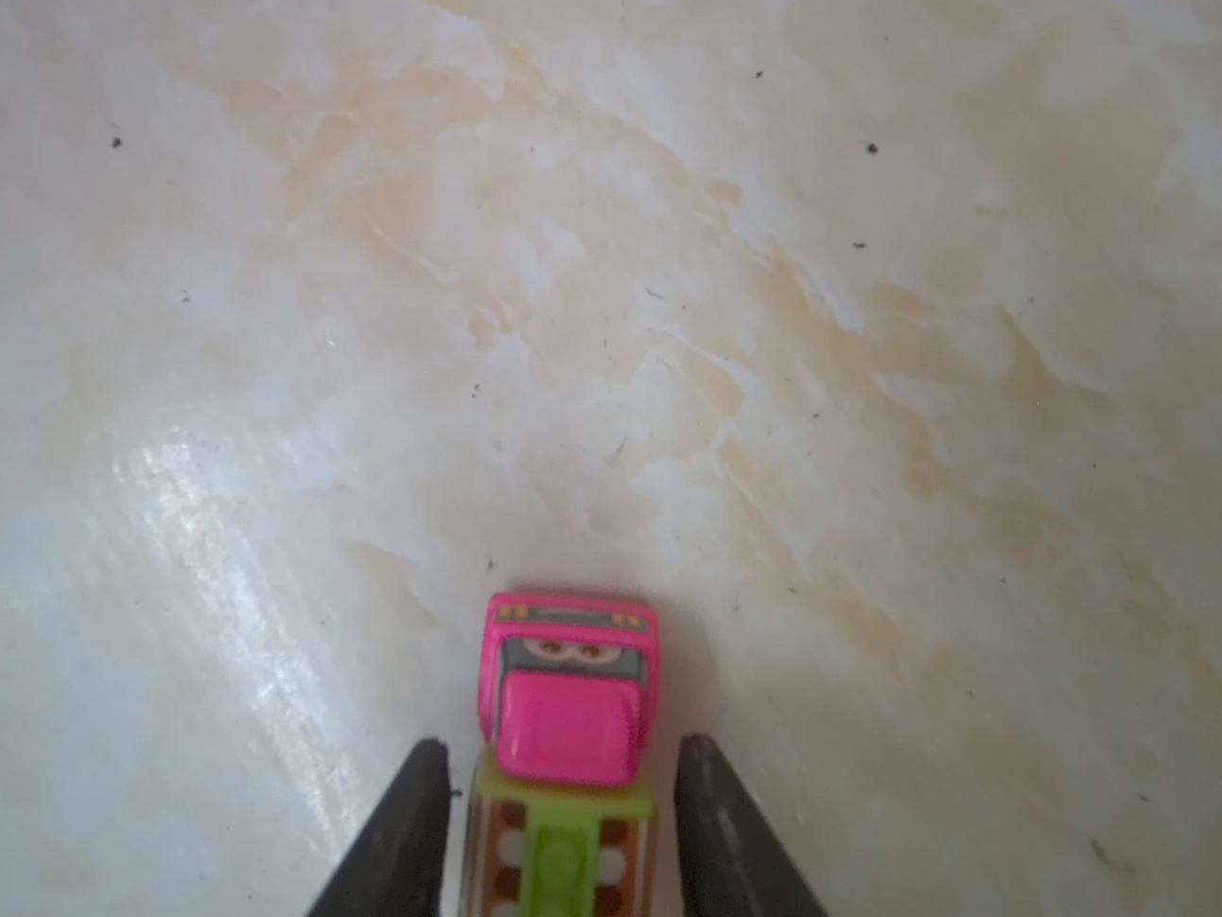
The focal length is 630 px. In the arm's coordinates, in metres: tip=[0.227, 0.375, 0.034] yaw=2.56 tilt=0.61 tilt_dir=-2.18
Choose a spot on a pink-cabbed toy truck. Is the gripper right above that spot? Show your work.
Pink-cabbed toy truck: pixel (562, 713)
Going straight down, the gripper lands at: (559, 777)
Offset right in the picture ~ 0.000 m
Offset up in the picture ~ 0.011 m
Picture right, in the arm's axes = (cos(yaw), sin(yaw)) = (cos(2.56), sin(2.56)) = (-0.836, 0.549)
Picture up, in the arm's axes = (-sin(yaw), cos(yaw)) = (-0.549, -0.836)
Move = offset right * picture right + offset up * picture up = 0.000 * (-0.836, 0.549) + 0.011 * (-0.549, -0.836) = (-0.006, -0.009) m
Goal = tip + move = (0.227, 0.375) + (-0.006, -0.009) = (0.221, 0.366) m
Length of the move = sqrt((-0.006)**2 + (-0.009)**2) = 0.011 m
Lined up (within 0.02 m)? 0.011 < 0.02, so yes
